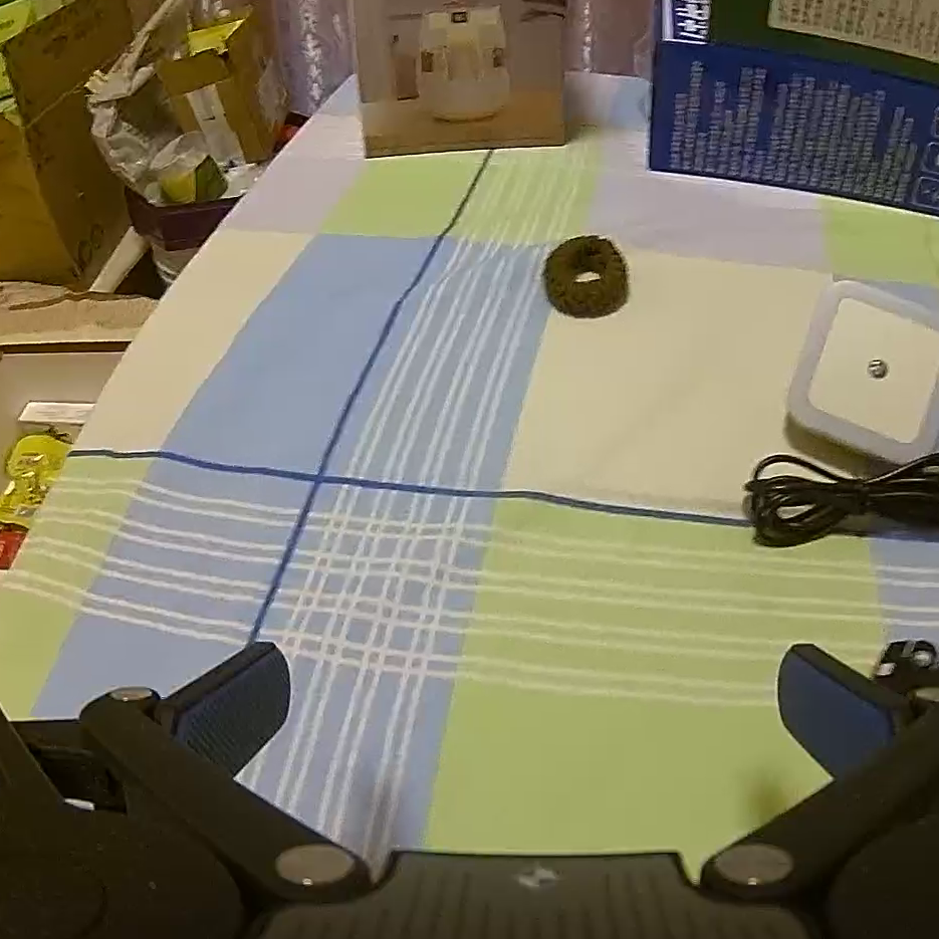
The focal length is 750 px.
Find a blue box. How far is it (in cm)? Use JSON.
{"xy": [848, 135], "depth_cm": 39.1}
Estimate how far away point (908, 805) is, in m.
0.065
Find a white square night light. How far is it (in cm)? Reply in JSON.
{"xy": [875, 368], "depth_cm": 26.4}
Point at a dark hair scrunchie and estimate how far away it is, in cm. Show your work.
Position in the image: (583, 277)
Edges: (543, 281), (629, 273)
Span in the image = √((629 − 543)² + (281 − 273)²) = 86 px
True span ≈ 4.0 cm
Depth = focal length × true span ÷ span in the image = 750 × 4.0 ÷ 86 = 34.9 cm
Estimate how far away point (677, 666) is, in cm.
22.5
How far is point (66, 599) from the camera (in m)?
0.233
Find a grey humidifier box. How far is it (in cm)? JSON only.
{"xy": [461, 14], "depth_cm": 37.6}
